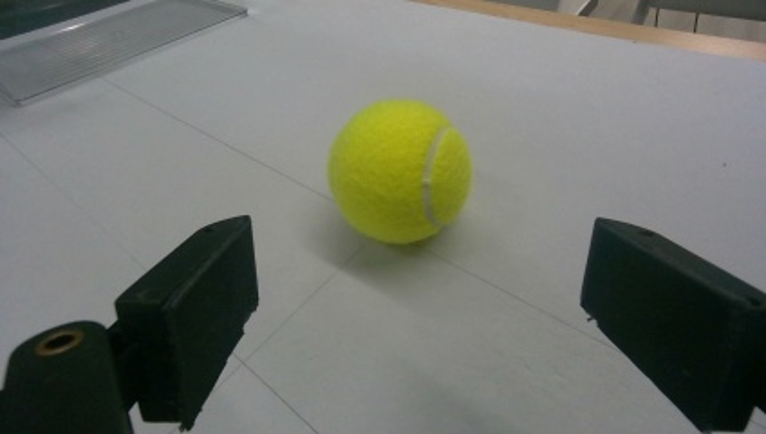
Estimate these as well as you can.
What's the depth of the yellow-green tennis ball in this frame (inches)? Leave out the unit. 6
